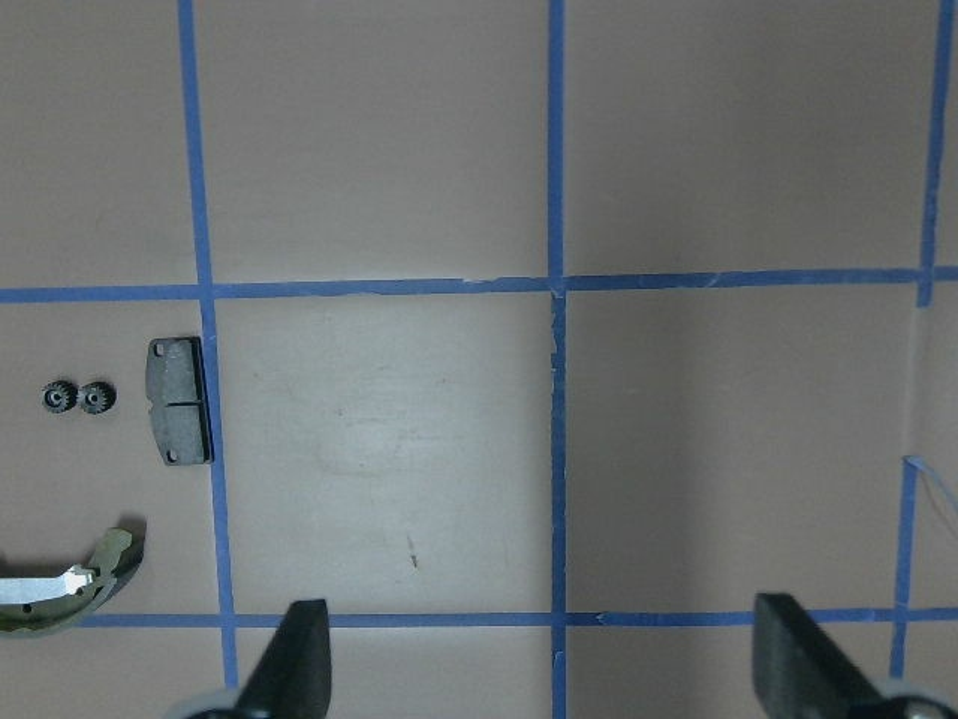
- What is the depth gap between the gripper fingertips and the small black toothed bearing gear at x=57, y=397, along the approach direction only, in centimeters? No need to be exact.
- 32 centimeters
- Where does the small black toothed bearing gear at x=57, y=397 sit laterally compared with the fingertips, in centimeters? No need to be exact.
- left: 31 centimeters
